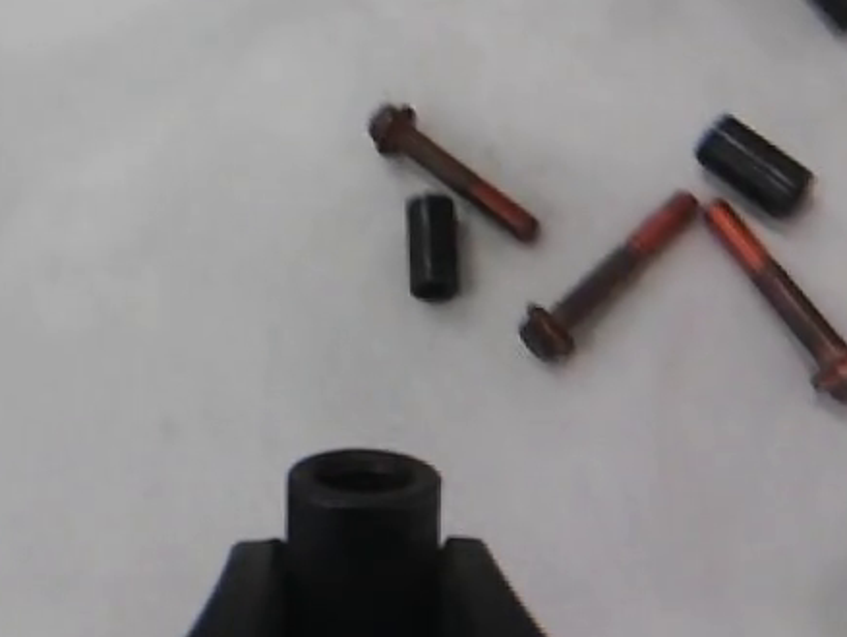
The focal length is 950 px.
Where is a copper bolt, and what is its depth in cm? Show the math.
Location: (546, 330)
Edges: (531, 349), (677, 192)
Size in the image = √((677 − 531)² + (349 − 192)²) = 214 px
Physical size ≈ 7.3 cm
Depth = focal length × physical size / size in the image = 950 × 7.3 / 214 = 32.4 cm
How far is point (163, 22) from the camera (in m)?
0.414
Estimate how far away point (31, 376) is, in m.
0.372
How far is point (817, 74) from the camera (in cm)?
32.4
